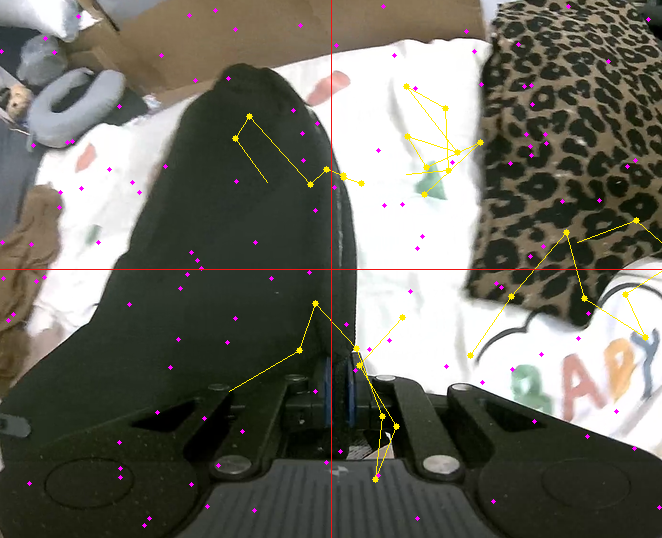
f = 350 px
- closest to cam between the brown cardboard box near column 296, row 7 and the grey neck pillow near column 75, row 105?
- the brown cardboard box
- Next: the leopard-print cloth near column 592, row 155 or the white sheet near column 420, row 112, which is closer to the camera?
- the leopard-print cloth
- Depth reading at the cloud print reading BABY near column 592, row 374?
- 0.176 metres
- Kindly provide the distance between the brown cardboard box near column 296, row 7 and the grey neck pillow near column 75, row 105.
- 0.590 metres
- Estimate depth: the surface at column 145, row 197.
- 0.494 metres
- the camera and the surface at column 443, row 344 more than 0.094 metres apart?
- yes
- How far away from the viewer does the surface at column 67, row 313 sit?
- 0.448 metres
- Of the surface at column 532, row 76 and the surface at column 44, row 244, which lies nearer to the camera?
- the surface at column 532, row 76
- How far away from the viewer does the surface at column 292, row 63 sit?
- 0.561 metres
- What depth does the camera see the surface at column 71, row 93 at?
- 0.661 metres
